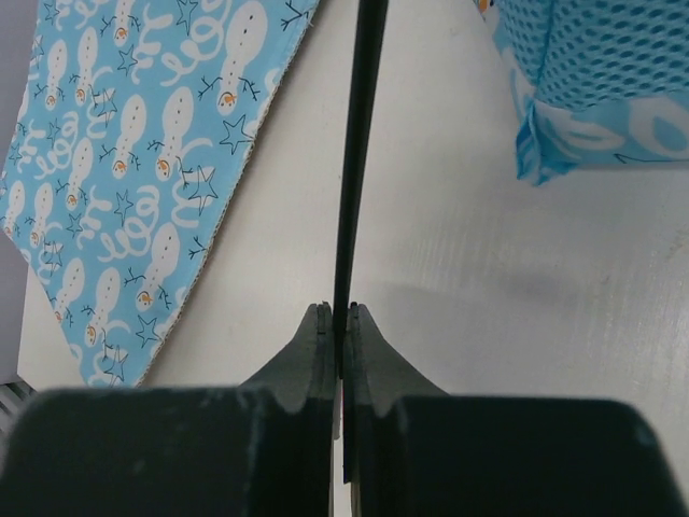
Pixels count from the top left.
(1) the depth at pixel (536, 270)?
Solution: roughly 161 mm
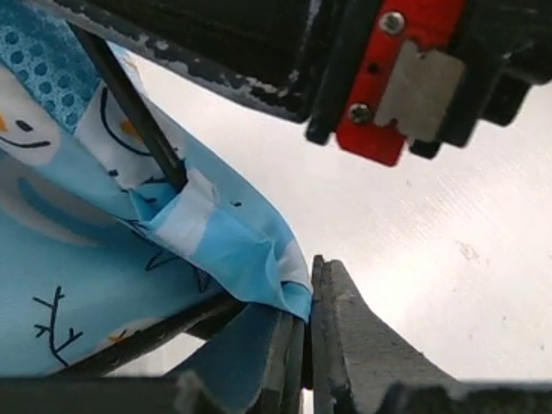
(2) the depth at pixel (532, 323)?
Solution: roughly 370 mm
